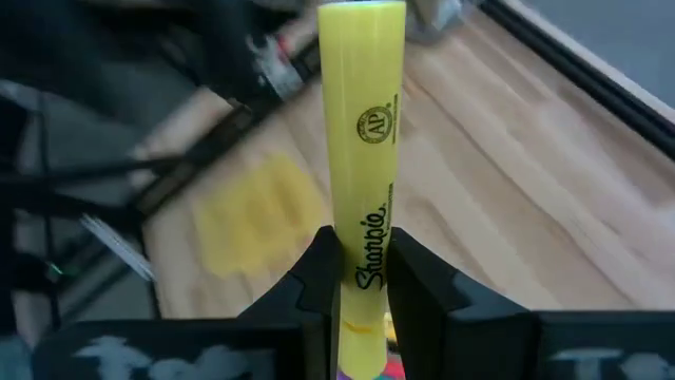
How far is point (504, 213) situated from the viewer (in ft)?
1.37

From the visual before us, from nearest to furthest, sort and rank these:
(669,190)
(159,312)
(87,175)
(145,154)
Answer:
(669,190) < (87,175) < (159,312) < (145,154)

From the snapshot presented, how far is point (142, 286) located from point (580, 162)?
28.79 inches

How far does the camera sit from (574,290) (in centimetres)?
36.5

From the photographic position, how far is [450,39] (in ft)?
1.70

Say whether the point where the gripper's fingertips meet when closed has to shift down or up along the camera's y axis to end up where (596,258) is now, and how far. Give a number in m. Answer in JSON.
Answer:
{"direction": "down", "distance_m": 0.057}

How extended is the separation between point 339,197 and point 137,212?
724 mm

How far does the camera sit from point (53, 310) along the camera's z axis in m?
0.73

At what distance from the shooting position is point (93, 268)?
2.397ft

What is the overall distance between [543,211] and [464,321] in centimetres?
41.0

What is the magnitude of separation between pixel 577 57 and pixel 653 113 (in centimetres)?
10.5

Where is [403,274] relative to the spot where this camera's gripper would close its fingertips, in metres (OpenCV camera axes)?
(0.006, 0.002, -0.027)

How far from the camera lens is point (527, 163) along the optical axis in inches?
16.61

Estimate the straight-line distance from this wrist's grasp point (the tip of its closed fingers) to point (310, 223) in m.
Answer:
0.42

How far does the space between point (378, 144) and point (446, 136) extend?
0.43m

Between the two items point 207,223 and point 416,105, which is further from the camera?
point 207,223

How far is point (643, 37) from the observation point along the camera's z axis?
40.3 centimetres

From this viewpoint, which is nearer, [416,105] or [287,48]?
[416,105]

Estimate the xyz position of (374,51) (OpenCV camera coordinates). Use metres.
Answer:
(0.008, -0.028, 0.070)

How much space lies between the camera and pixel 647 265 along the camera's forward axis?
1.133 feet

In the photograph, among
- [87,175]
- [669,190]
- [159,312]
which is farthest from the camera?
[159,312]

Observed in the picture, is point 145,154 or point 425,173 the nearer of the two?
point 425,173

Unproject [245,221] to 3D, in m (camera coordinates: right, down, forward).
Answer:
(-0.154, 0.056, 0.585)

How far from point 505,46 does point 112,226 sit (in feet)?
2.40

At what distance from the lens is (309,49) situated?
613mm

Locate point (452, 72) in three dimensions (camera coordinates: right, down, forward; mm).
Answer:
(172, -170, 502)

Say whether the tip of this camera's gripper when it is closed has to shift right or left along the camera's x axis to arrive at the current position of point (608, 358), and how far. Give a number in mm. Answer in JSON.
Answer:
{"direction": "right", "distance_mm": 18}
